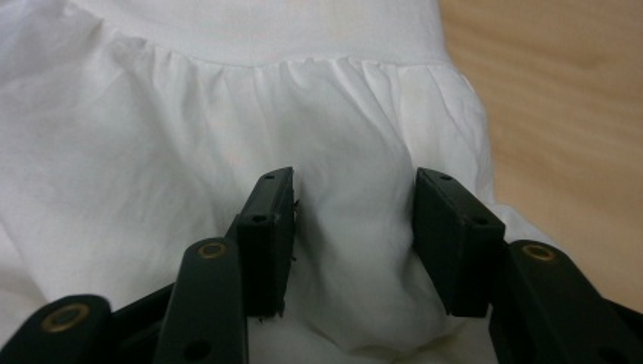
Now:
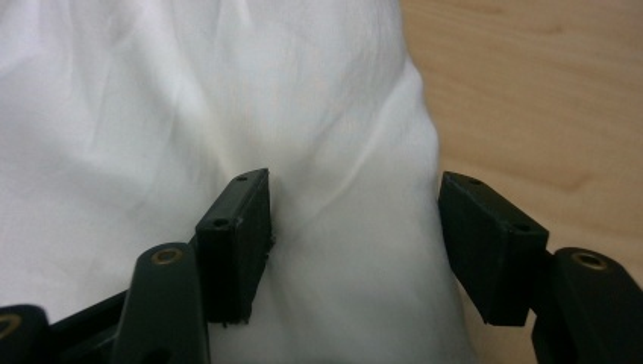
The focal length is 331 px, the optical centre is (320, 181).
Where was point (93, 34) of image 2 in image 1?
out of view
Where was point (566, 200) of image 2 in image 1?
[582, 76]
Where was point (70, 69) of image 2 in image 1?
out of view
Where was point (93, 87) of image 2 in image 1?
out of view
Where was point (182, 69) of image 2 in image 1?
out of view
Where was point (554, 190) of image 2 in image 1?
[572, 68]
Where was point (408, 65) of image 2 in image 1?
out of view
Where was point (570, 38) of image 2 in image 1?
out of view
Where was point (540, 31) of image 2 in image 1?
out of view
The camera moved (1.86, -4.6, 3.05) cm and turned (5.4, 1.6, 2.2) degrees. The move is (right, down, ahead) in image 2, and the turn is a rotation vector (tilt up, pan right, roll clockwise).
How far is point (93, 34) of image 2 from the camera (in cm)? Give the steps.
Same point in image 1: out of view, so can't triangulate
Estimated depth ≈ 16.0 cm
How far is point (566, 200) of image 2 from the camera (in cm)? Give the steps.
Same point in image 1: (582, 76)
Lens distortion: small
Without the rotation = (582, 76) rotated by (-5.4, -1.6, -2.2) degrees = (557, 102)
Disparity in y = 102 − 200 = -98 px
Pixels from centre = 102 − 181 = -79 px
Depth = (focal length × move down − pixels from centre × move ahead) / disparity = (331 × (-4.6) − (-79) × 3.05) / (-98) = (-1522.6 − (-240.95)) / (-98) = -1281.65 / (-98) = 13.1 cm
